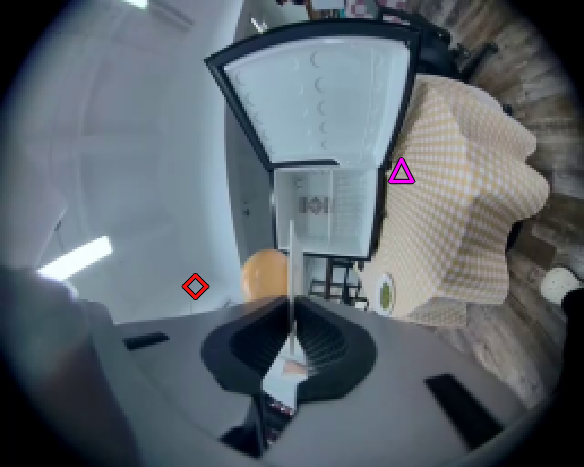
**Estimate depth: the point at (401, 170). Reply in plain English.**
It's roughly 1.2 feet from the lens.

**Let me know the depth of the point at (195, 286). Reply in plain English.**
Roughly 6.7 feet from the viewpoint.

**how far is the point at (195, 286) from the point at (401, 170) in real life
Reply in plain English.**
Roughly 9.6 feet.

